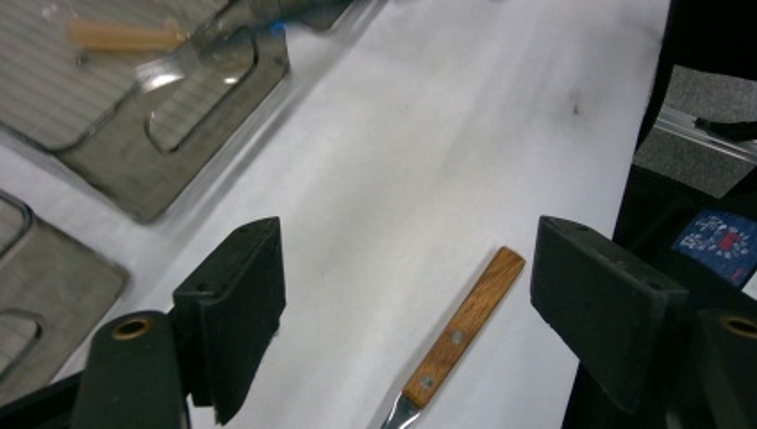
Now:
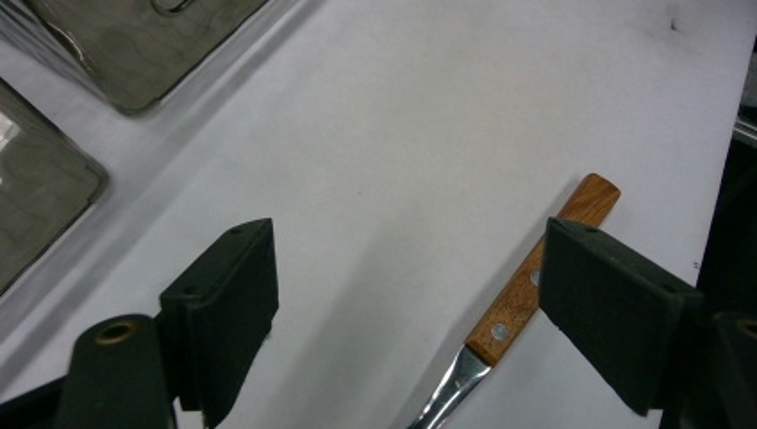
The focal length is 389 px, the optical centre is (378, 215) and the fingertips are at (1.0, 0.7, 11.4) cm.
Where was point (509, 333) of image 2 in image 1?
[434, 382]
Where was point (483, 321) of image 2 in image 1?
[416, 373]
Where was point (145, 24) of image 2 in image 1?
[153, 153]
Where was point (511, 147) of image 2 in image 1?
[441, 227]
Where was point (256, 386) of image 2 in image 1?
out of view
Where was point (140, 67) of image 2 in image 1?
[149, 183]
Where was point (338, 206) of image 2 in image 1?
[305, 286]
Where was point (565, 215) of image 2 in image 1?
[480, 283]
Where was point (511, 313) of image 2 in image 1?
[435, 366]
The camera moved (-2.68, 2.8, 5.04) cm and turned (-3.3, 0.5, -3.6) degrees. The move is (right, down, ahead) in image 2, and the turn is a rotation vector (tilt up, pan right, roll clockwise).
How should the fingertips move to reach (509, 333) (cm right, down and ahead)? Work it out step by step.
Match in image 1: (434, 382)
Lens distortion: small
Without the rotation = (434, 382) rotated by (3.3, -0.5, 3.6) degrees = (420, 359)
Disparity in x = 420 - 509 = -89 px
Pixels from centre = 420 - 378 = 42 px
Depth = (focal length * move right - pixels from centre * move ahead) / disparity = (389 * (-2.68) - 42 * 5.04) / (-89) = (-1042.52 - 211.68) / (-89) = -1254.2 / (-89) = 14.1 cm
Right of the camera = (x - centre x) * depth / focal length = (509 - 378) * 14.1 / 389 = 4.7 cm
Down from the camera = (y - centre y) * depth / focal length = (333 - 215) * 14.1 / 389 = 4.3 cm
Offset = (right, down, depth) - fingertips = (4.7, 4.3, 14.1) - (1.0, 0.7, 11.4) = (3.7, 3.6, 2.7) cm
Would closing now pinch that exact spot? no
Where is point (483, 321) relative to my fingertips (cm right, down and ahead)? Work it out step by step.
Match in image 1: (416, 373)
Lens distortion: small
Without the rotation = (416, 373) rotated by (3.3, -0.5, 3.6) degrees = (403, 349)
Disparity in x = 403 - 483 = -80 px
Pixels from centre = 403 - 378 = 25 px
Depth = (focal length * move right - pixels from centre * move ahead) / disparity = (389 * (-2.68) - 25 * 5.04) / (-80) = (-1042.52 - 126) / (-80) = -1168.52 / (-80) = 14.6 cm
Right of the camera = (x - centre x) * depth / focal length = (483 - 378) * 14.6 / 389 = 3.9 cm
Down from the camera = (y - centre y) * depth / focal length = (321 - 215) * 14.6 / 389 = 4.0 cm
Offset = (right, down, depth) - fingertips = (3.9, 4.0, 14.6) - (1.0, 0.7, 11.4) = (2.9, 3.3, 3.2) cm
Would closing now pinch that exact spot? no
